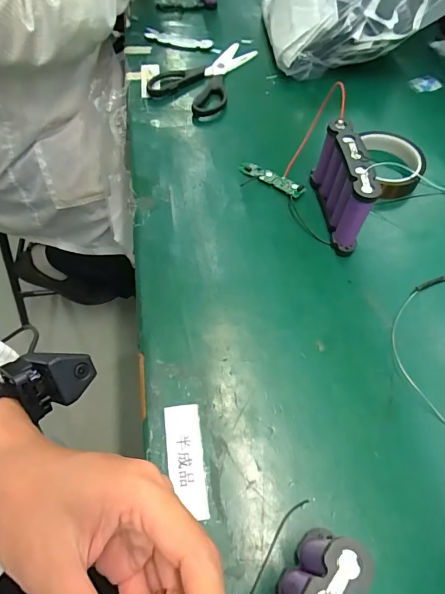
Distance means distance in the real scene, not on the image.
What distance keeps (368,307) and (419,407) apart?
9.8 cm

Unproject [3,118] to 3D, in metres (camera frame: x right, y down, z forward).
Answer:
(-0.360, -0.293, 0.645)

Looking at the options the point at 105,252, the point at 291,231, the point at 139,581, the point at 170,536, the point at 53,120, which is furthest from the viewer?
the point at 105,252

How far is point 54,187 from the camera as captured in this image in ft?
2.434

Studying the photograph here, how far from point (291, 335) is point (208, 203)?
183 millimetres

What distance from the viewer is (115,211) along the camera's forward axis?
703 millimetres

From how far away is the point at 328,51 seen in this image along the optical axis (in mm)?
550

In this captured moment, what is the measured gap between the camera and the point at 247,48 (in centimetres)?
63.0

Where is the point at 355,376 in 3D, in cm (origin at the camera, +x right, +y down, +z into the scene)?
(11.4, 6.8, 33.9)

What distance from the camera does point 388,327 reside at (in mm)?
363

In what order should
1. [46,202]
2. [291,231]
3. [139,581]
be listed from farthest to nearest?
[46,202] → [291,231] → [139,581]

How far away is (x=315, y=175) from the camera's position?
0.450m

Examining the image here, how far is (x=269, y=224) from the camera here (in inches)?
17.06

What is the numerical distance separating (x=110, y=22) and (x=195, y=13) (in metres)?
0.165

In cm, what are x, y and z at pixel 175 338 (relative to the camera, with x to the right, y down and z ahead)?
(-4.1, 3.7, 34.7)

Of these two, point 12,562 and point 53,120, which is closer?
point 12,562

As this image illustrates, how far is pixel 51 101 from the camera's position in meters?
0.665

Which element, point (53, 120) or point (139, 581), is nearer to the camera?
point (139, 581)

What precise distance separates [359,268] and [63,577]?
34.4 cm

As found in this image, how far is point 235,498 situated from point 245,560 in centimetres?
3.8

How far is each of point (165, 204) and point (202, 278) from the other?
4.37 inches

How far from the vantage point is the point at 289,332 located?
0.357 m

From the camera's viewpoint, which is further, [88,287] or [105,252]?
[88,287]
